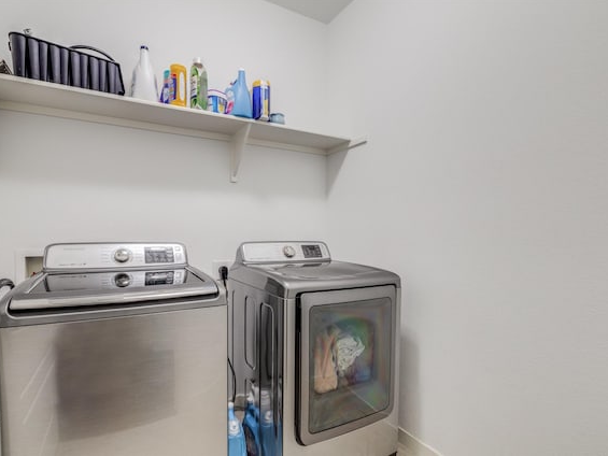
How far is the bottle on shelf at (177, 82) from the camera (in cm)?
143.7
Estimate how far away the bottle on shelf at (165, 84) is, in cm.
146.7
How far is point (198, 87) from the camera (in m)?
1.492
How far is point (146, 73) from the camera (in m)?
1.388
